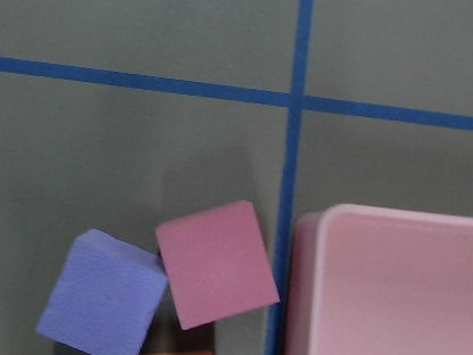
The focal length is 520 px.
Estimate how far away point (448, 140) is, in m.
0.369
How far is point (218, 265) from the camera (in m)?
0.296
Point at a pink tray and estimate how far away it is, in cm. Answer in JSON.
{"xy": [430, 321], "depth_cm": 36.1}
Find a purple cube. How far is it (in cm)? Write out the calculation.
Pixel: (109, 289)
Edges: (83, 351), (129, 243)
Size in the image = sqrt((129 - 83)^2 + (351 - 243)^2) = 117 px
Actual size ≈ 6.7 cm
Distance = focal length * actual size / size in the image = 520 * 6.7 / 117 = 29.8 cm
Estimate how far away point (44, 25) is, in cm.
36.4
